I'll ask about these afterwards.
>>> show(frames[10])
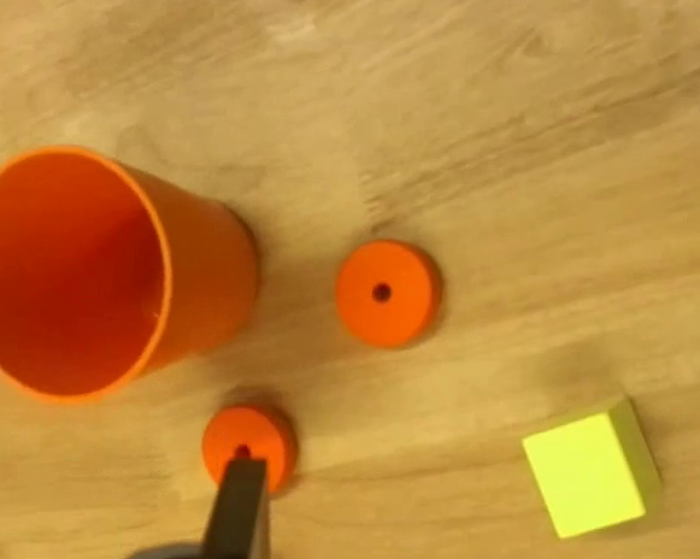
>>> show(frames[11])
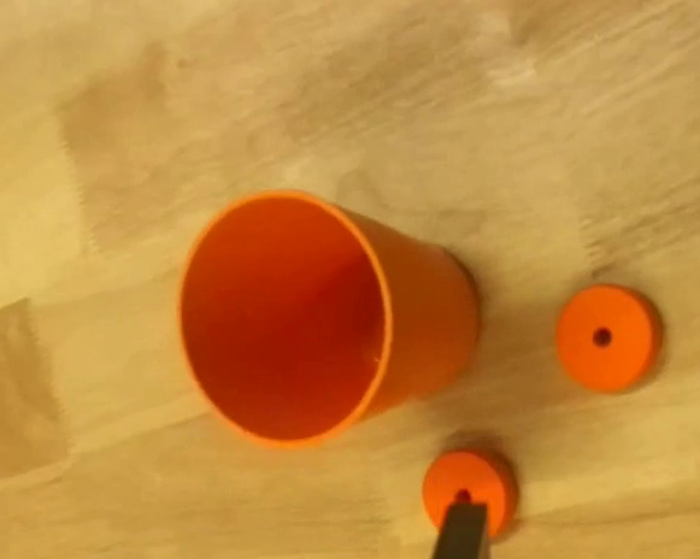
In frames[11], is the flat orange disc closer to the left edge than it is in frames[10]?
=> No.
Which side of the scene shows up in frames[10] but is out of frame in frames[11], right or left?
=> Right.
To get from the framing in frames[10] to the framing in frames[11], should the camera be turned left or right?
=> Left.
